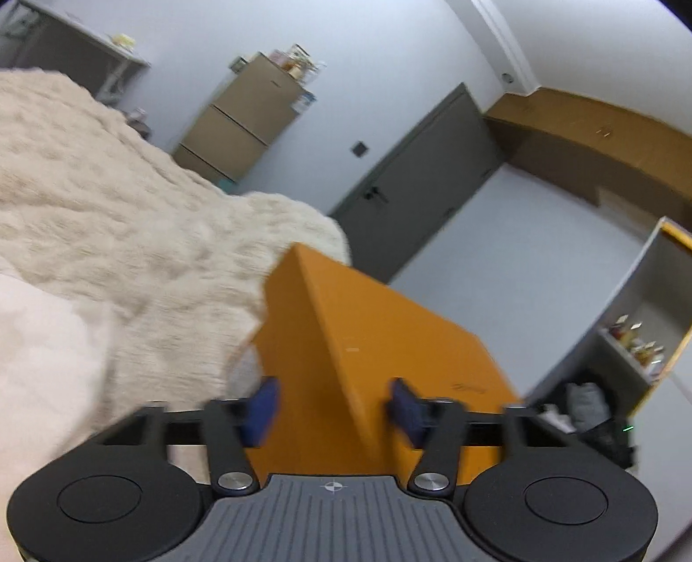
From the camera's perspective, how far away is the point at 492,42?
168.4 cm

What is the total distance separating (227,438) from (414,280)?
233.4cm

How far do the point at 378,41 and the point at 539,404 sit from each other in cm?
219.8

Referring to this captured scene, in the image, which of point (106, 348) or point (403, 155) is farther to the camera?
point (403, 155)

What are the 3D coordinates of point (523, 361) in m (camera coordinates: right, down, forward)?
(0.942, 0.411, 1.497)

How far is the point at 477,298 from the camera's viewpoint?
1906 millimetres

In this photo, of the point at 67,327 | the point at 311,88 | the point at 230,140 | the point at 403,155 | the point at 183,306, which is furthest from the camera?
the point at 403,155

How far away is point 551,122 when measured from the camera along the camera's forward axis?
1.609 meters

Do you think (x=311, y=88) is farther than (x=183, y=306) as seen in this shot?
Yes

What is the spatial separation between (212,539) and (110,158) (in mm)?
852

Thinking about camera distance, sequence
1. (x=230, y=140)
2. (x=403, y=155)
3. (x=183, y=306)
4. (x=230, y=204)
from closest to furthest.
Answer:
(x=183, y=306), (x=230, y=204), (x=230, y=140), (x=403, y=155)

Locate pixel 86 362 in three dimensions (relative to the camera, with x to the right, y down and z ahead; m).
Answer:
(-0.225, 0.066, 0.208)

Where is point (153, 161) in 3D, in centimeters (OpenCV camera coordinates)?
(-57.1, -36.9, 80.6)

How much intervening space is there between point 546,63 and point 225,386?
2661mm

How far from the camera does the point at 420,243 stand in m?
2.429

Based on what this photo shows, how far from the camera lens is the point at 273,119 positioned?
138.5 centimetres

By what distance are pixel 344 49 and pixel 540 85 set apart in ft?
5.021

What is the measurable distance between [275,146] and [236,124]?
0.497m

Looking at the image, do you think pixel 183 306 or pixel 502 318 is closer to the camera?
pixel 183 306

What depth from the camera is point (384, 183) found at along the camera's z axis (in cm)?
211.4

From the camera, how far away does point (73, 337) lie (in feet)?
0.706

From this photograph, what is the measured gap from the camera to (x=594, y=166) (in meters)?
1.359

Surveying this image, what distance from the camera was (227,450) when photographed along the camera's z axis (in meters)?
0.064
